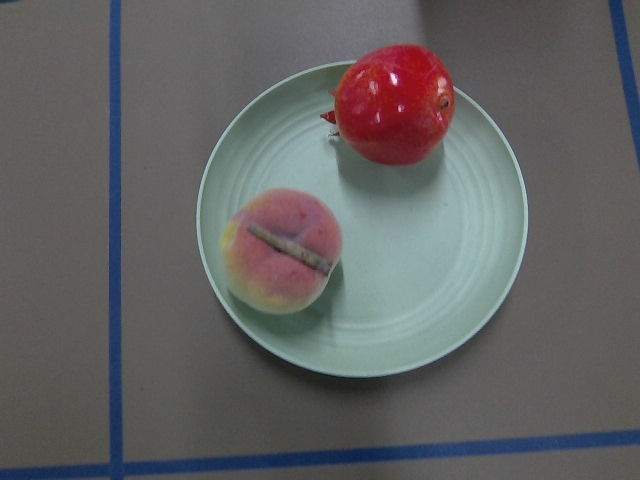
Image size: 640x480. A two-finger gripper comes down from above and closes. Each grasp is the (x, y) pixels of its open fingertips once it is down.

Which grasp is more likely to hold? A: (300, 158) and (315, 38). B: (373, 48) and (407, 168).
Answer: B

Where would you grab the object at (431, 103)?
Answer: [[327, 102], [461, 114]]

